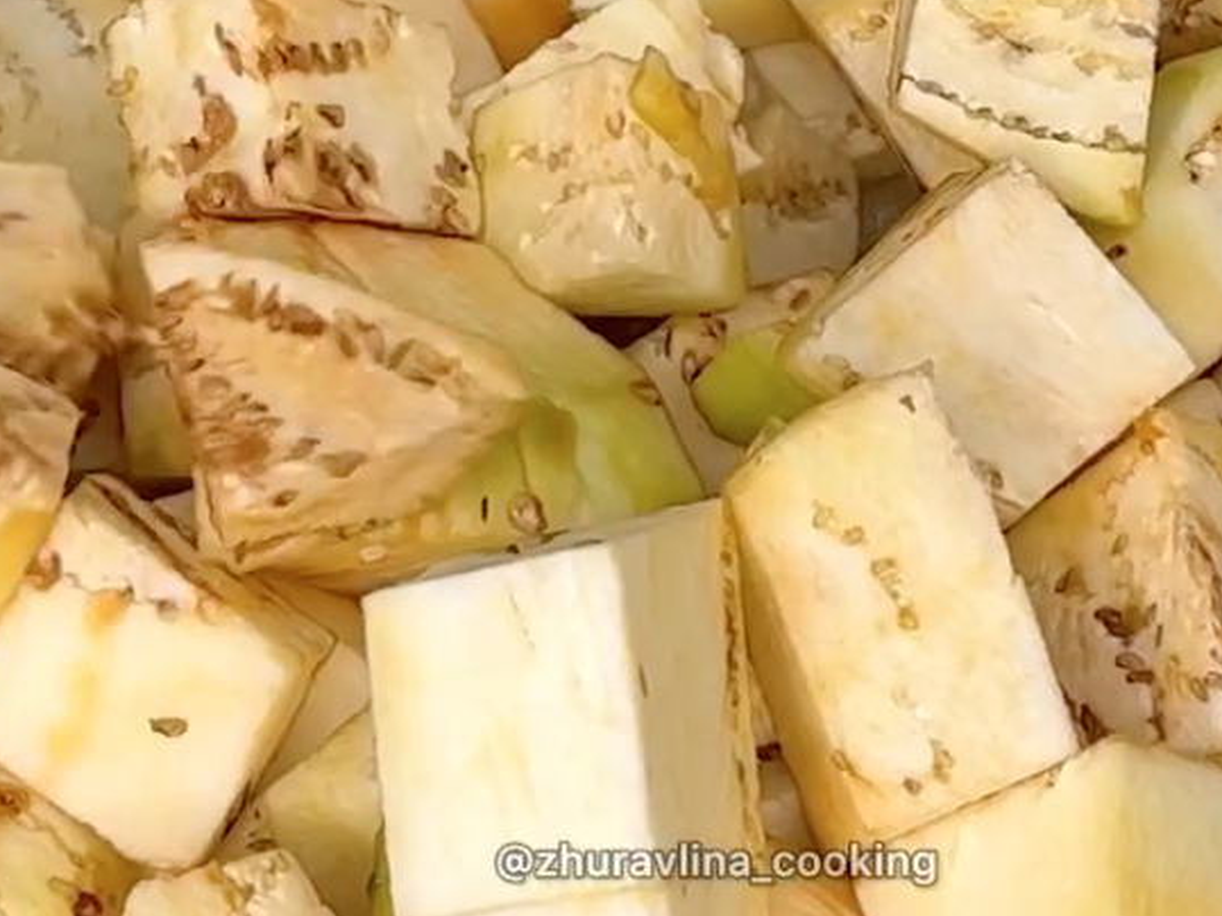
Need depth of the eggplant cube at 889,617 from the camera.
1: 9.2 inches 2: 13.5 inches

1

Is it the case that the point at 71,270 is closer to the camera than the point at 631,574?
1: No 2: Yes

1

Tell me the distance between the camera and the point at 951,896.
1: 19.5 inches 2: 9.1 inches

2

Let me know the depth of the point at 146,654.
1: 2.0 inches 2: 4.3 inches 3: 9.4 inches

3

I need the actual distance from the point at 71,270 to the eggplant cube at 889,617, not the on-screen one.
1: 0.8 inches 2: 1.4 inches 3: 2.6 inches

3

